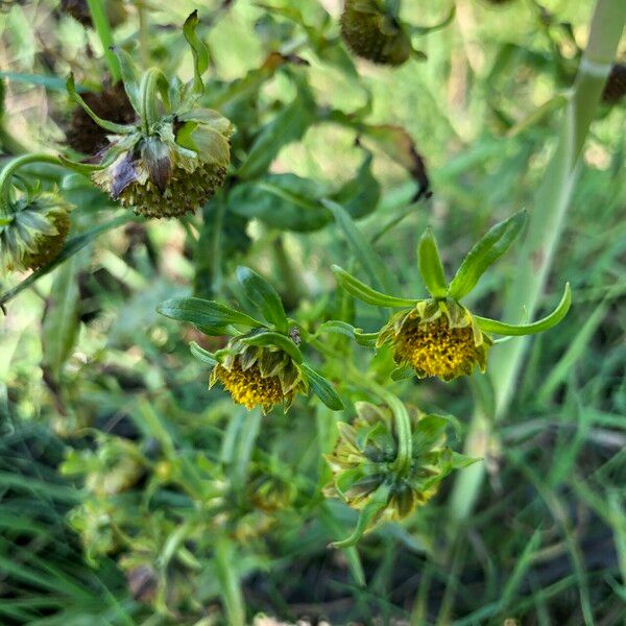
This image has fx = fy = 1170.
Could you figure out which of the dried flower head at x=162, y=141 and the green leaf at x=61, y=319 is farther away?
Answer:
the green leaf
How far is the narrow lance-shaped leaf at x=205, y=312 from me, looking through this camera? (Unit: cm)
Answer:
18.4 centimeters
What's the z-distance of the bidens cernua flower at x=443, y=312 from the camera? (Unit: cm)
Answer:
18.2 centimeters
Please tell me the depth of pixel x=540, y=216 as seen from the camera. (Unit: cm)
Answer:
24.0 centimeters
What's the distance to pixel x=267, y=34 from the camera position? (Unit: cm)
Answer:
23.4 centimeters
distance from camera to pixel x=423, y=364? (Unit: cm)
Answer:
18.3 centimeters
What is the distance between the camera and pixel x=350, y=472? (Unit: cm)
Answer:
19.3 centimeters
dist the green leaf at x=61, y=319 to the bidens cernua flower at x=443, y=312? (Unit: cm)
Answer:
8.5 centimeters
